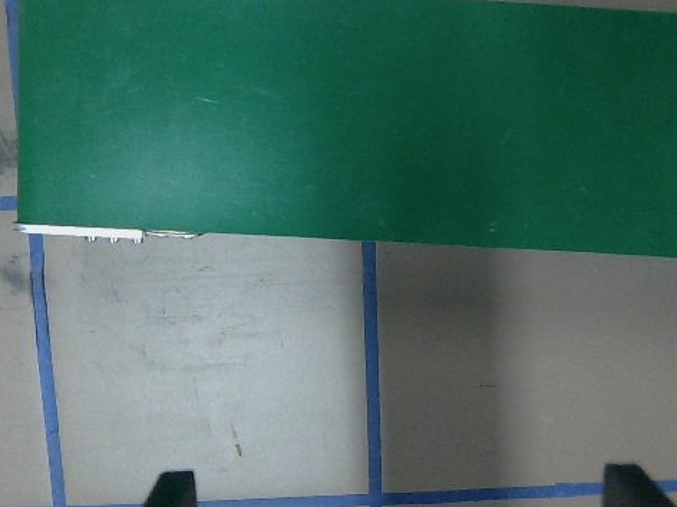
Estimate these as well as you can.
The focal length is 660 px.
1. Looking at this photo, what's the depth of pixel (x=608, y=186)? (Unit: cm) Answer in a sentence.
In camera coordinates, pixel (x=608, y=186) has a depth of 41.2 cm.
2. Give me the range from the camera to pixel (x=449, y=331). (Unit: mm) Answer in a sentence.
The z-distance from the camera to pixel (x=449, y=331) is 495 mm.
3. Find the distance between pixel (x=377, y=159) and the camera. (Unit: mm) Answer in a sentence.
From the viewpoint of this photo, pixel (x=377, y=159) is 407 mm away.
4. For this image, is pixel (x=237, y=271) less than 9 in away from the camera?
No.
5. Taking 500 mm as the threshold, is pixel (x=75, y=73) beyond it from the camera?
No.
